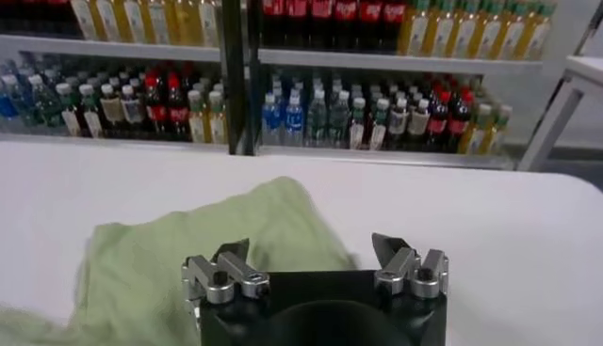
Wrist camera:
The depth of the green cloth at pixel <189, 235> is 24.4 centimetres.
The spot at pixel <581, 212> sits 29.5 centimetres from the camera.
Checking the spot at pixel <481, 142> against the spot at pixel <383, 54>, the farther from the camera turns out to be the spot at pixel <481, 142>.
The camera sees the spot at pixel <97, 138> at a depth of 110.2 centimetres.
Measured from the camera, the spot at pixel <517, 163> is 108.9 centimetres away.
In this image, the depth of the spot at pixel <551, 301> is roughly 21.5 centimetres.
